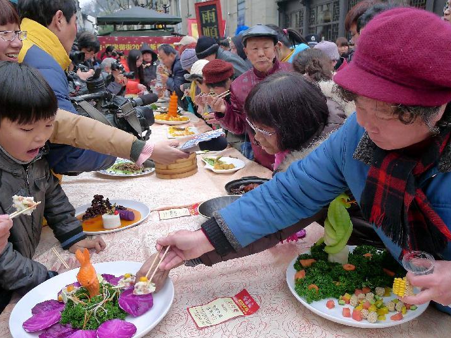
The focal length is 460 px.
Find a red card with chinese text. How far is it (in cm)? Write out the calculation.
Location: (223, 309)
Endpoints: (192, 318), (256, 302)
Size in pixels = √((256 − 192)² + (318 − 302)²) = 66 px
Real size ≈ 15.3 cm
Distance = focal length × real size ÷ size in pixels = 460 × 15.3 ÷ 66 = 106.6 cm
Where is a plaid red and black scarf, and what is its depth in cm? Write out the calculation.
Location: (405, 199)
Endpoints: (394, 150), (417, 249)
Size in pixels = √((417 − 394)² + (249 − 150)²) = 102 px
Real size ≈ 20.1 cm
Distance = focal length × real size ÷ size in pixels = 460 × 20.1 ÷ 102 = 90.6 cm
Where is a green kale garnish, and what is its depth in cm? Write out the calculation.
Location: (343, 278)
Endpoints: (295, 280), (400, 265)
Size in pixels = √((400 − 295)² + (280 − 265)²) = 106 px
Real size ≈ 25.8 cm
Distance = focal length × real size ÷ size in pixels = 460 × 25.8 ÷ 106 = 112.0 cm
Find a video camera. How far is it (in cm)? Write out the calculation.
Location: (116, 108)
Endpoints: (72, 97), (152, 123)
Size in pixels = √((152 − 72)² + (123 − 97)²) = 84 px
Real size ≈ 35.4 cm
Distance = focal length × real size ÷ size in pixels = 460 × 35.4 ÷ 84 = 193.9 cm
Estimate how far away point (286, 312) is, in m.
1.051
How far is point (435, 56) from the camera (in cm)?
73.6
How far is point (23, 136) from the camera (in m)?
1.149
